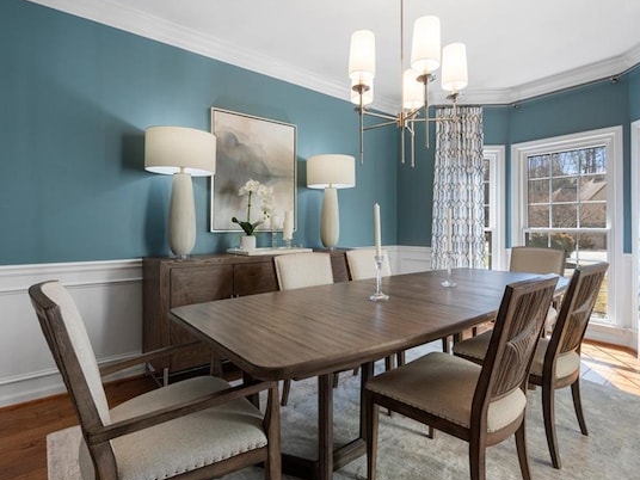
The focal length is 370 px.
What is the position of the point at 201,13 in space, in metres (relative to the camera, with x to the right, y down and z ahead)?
(-0.87, -1.68, 2.82)

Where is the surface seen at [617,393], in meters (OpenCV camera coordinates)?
(2.06, 1.06, 2.42)

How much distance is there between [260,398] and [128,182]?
1829 mm

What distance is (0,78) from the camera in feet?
7.91

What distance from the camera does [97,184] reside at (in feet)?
8.91

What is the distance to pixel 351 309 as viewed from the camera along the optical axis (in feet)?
5.28

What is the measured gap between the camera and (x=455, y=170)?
4.20m

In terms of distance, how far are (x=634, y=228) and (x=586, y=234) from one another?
0.43 metres

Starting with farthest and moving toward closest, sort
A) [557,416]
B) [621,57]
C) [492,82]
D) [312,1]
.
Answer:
[492,82], [621,57], [312,1], [557,416]

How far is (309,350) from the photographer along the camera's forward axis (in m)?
1.09

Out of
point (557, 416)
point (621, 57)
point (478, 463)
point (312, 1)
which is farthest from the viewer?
point (621, 57)

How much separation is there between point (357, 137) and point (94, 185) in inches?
107

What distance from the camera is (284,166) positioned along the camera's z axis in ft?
11.9

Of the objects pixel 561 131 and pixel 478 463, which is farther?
pixel 561 131

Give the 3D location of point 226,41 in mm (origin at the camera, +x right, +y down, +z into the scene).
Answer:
(-781, -1677, 3199)

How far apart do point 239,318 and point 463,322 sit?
2.90 ft

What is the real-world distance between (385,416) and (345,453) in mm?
600

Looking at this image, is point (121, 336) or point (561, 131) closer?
point (121, 336)

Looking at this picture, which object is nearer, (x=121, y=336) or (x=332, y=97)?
(x=121, y=336)

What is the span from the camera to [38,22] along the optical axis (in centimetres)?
252

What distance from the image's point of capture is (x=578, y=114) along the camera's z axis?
3.65 metres

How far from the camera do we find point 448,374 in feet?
5.06

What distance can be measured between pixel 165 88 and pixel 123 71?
0.29 metres
